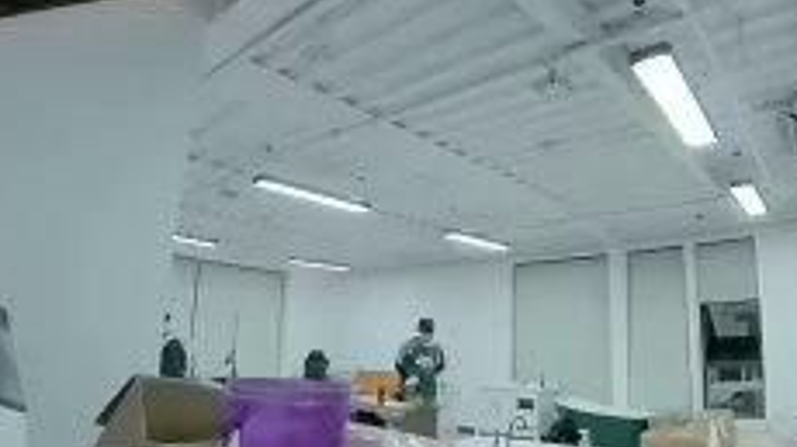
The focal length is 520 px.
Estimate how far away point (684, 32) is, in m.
2.276
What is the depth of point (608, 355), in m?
5.398
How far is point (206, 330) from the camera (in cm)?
478.5
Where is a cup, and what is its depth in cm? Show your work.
Pixel: (292, 424)
Endpoints: (230, 433), (348, 433)
Size in the image = 348 − 230 = 118 px
Physical size ≈ 14.0 cm
Distance = focal length × physical size ÷ size in the image = 520 × 14.0 ÷ 118 = 61.7 cm
